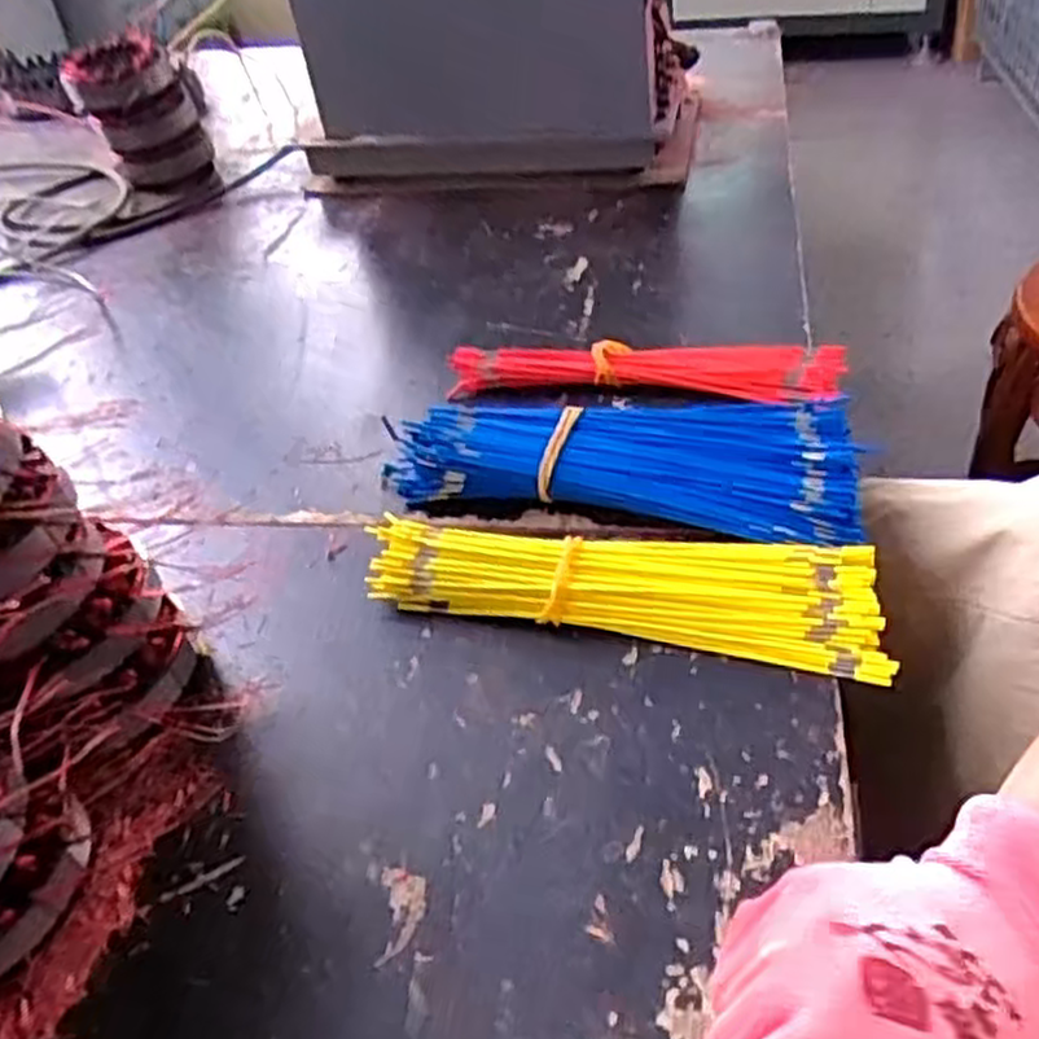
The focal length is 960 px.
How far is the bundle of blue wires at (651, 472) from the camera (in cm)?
52.2
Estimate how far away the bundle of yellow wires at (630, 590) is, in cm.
45.7
